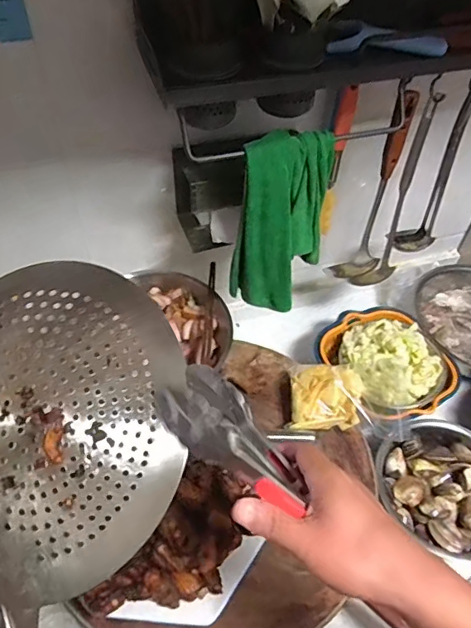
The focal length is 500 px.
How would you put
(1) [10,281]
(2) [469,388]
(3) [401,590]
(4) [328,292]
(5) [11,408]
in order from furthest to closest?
(4) [328,292] → (2) [469,388] → (5) [11,408] → (1) [10,281] → (3) [401,590]

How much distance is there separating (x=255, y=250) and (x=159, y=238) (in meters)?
0.21

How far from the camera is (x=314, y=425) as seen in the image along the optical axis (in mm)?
725

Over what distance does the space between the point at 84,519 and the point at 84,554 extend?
3.5 centimetres

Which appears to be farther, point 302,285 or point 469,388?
point 302,285

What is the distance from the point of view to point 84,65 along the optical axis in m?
0.55

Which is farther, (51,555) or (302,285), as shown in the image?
(302,285)

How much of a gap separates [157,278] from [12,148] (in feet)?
1.01

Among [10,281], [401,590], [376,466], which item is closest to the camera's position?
[401,590]

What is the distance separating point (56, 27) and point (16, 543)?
1.644 feet

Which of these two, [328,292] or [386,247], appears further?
[328,292]

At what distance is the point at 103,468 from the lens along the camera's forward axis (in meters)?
0.51

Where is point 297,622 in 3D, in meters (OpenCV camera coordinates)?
(0.073, 0.363, 0.585)

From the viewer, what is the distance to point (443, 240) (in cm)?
107.0

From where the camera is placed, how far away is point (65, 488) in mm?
485

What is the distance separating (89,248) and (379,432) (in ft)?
1.66

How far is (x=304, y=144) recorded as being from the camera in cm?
55.3

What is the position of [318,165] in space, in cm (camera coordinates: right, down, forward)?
(9.5, -17.1, 56.9)

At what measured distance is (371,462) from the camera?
723mm

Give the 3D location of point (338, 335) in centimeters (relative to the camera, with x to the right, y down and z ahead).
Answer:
(18.2, 3.9, 87.2)

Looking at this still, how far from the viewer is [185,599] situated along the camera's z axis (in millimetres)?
580

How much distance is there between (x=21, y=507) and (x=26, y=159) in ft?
1.35

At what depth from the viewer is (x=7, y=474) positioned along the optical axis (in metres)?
0.45
